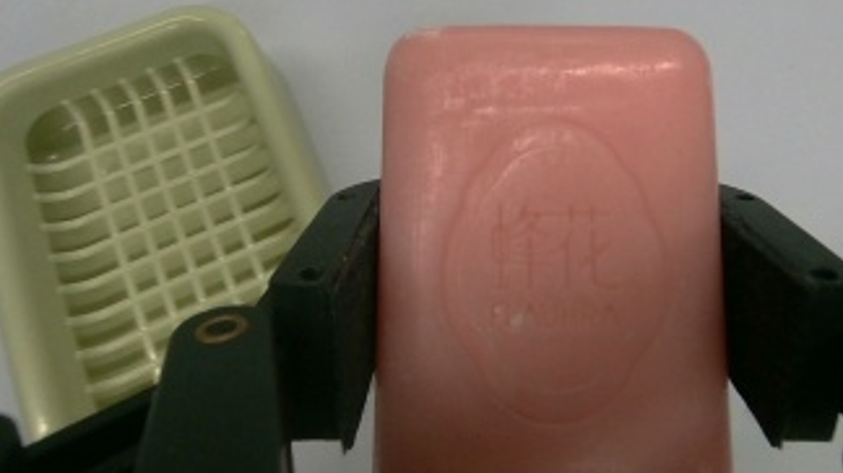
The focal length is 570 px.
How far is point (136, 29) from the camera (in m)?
0.167
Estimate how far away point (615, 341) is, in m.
0.078
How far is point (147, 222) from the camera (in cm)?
16.7
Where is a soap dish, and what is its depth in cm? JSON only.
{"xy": [147, 191], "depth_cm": 17.0}
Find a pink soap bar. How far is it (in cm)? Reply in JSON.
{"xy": [552, 372], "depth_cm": 7.8}
